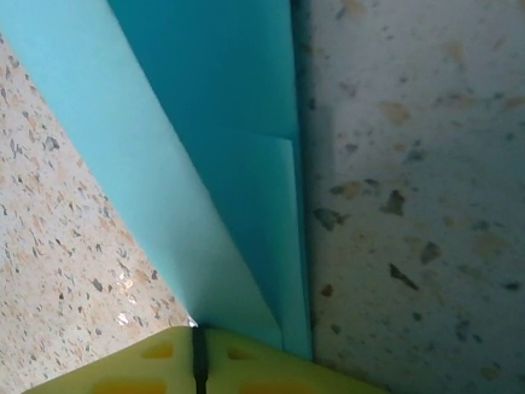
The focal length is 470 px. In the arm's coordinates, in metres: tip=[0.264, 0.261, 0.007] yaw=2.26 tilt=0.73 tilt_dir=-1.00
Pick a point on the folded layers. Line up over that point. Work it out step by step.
Folded layers: pixel (205, 63)
Going straight down, the gripper lands at: (209, 346)
Offset right in the picture ≈ 0.004 m
Offset up in the picture ≈ 0.057 m
Picture right, in the arm's axes = (cos(yaw), sin(yaw)) = (cos(2.26), sin(2.26)) = (-0.636, 0.772)
Picture up, in the arm's axes = (-sin(yaw), cos(yaw)) = (-0.772, -0.636)
Move = offset right × picture right + offset up × picture up = 0.004 × (-0.636, 0.772) + 0.057 × (-0.772, -0.636) = (-0.047, -0.033) m
Target = tip + move = (0.264, 0.261) + (-0.047, -0.033) = (0.217, 0.228) m
Length of the move = √((-0.047)² + (-0.033)²) = 0.057 m
Lined up before moving (within 0.02 m)? 0.057 ≥ 0.02, so no
